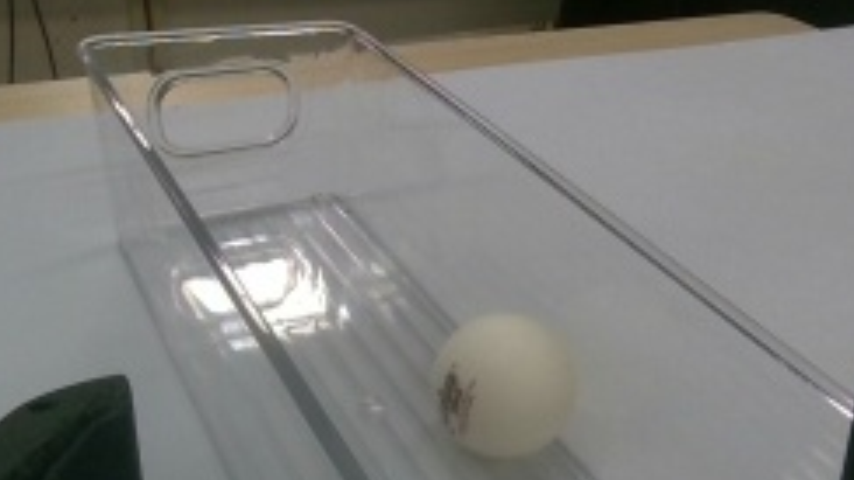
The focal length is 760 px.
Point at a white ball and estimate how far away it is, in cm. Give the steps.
Location: (502, 366)
Edge pixels: (435, 387), (575, 387)
Size in pixels = 575 - 435 = 140 px
Physical size ~ 3.7 cm
Depth = focal length * physical size / size in pixels = 760 * 3.7 / 140 = 20.1 cm
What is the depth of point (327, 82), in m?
0.293
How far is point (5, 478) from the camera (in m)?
0.066
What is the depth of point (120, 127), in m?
0.208
